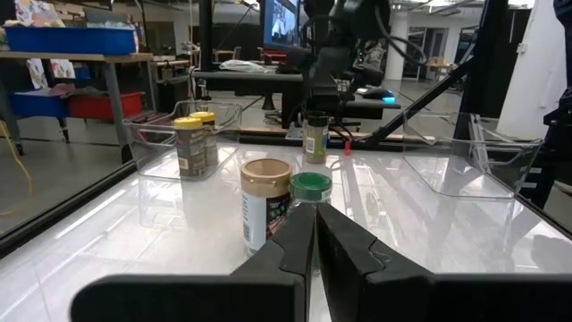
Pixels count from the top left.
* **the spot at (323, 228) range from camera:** 0.09 metres.
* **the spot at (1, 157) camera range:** 2.94 metres.
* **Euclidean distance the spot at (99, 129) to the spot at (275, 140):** 4.14 metres.
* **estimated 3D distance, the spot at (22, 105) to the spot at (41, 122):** 1.51 metres.
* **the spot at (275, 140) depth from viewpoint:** 0.78 metres.
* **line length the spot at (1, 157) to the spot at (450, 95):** 4.02 metres.
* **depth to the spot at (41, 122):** 4.16 metres.
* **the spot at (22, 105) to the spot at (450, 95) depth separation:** 2.20 metres.
